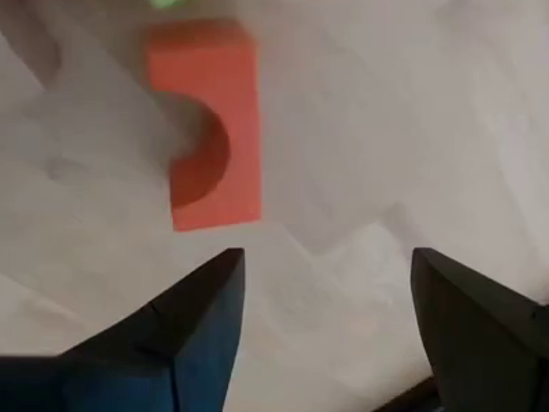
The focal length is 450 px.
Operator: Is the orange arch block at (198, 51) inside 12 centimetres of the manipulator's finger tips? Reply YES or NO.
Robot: YES
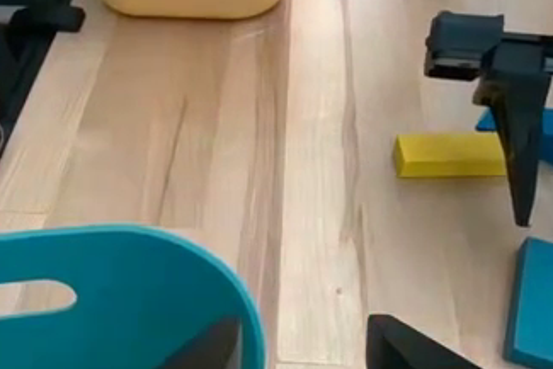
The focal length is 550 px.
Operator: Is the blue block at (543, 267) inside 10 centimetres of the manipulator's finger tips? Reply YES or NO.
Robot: NO
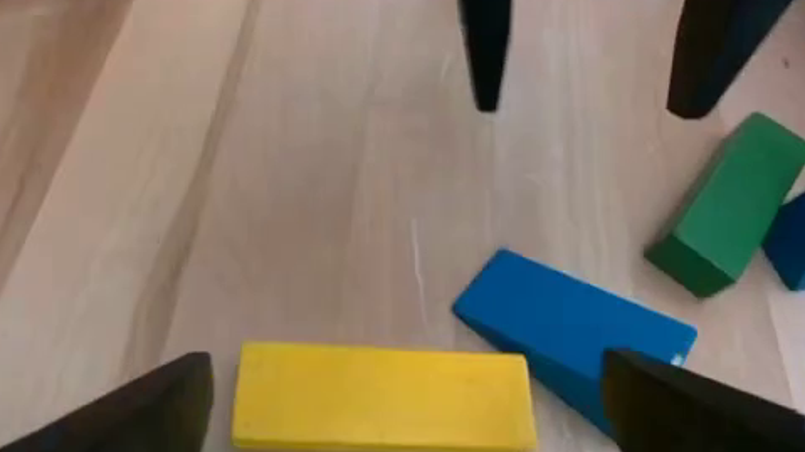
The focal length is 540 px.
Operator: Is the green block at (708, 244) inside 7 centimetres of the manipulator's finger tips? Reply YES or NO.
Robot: NO
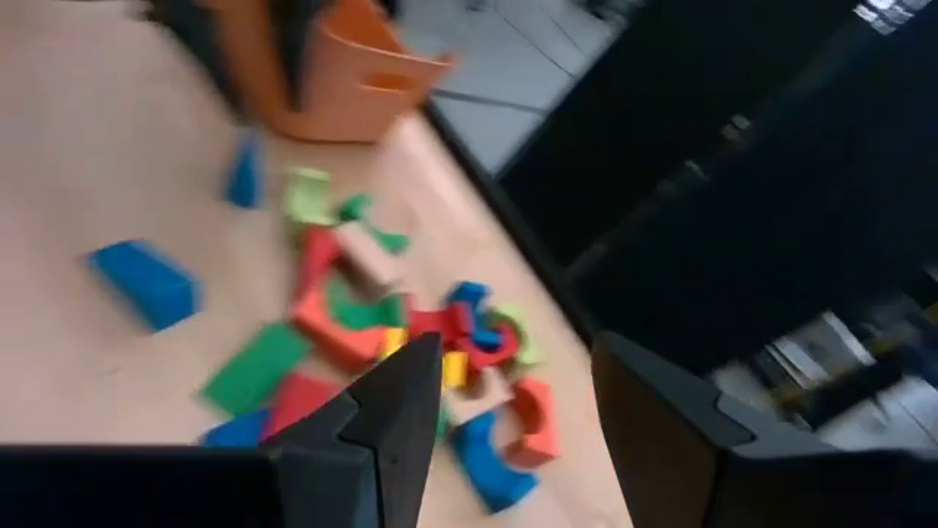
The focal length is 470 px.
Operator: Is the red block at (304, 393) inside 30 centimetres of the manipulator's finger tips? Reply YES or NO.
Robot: YES
